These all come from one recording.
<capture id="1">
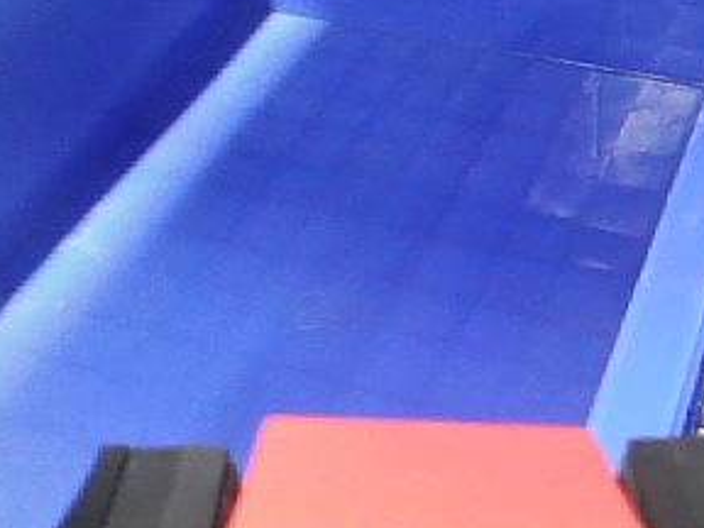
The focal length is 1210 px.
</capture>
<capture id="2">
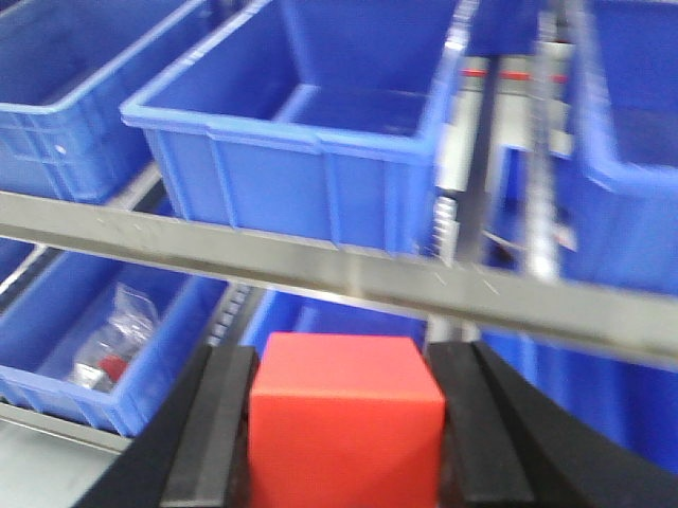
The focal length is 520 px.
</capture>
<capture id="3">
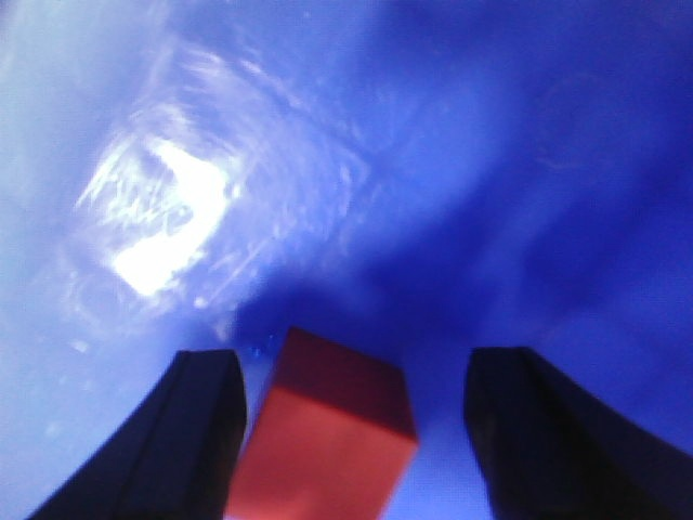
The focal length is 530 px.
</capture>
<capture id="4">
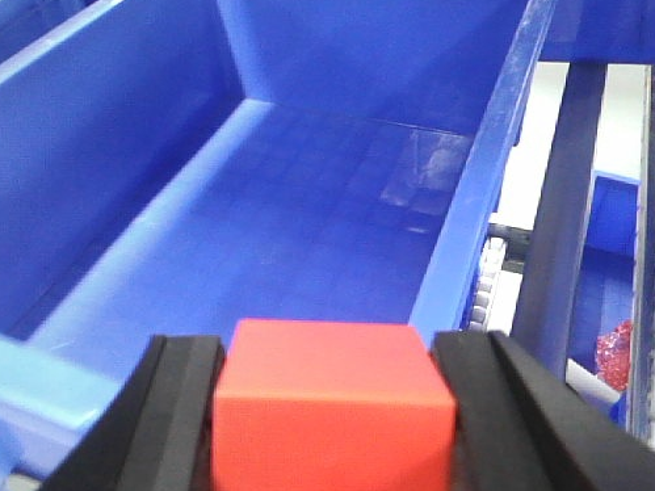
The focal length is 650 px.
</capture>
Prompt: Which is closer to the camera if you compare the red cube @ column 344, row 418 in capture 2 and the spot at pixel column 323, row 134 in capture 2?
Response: Going with the red cube @ column 344, row 418 in capture 2.

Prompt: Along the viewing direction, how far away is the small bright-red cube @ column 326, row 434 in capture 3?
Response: Estimated at 5 in.

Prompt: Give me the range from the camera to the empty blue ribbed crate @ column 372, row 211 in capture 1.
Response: I'd estimate 23 in.

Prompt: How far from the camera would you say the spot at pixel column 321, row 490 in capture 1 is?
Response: Its depth is about 4 in.

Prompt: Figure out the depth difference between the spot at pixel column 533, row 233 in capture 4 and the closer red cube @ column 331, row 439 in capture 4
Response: About 17 in.

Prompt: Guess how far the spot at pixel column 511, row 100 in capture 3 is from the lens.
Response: Depth: 6 in.

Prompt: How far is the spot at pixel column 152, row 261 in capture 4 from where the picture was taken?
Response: Looks like 21 in.

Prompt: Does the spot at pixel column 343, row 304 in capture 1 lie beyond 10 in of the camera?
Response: Yes

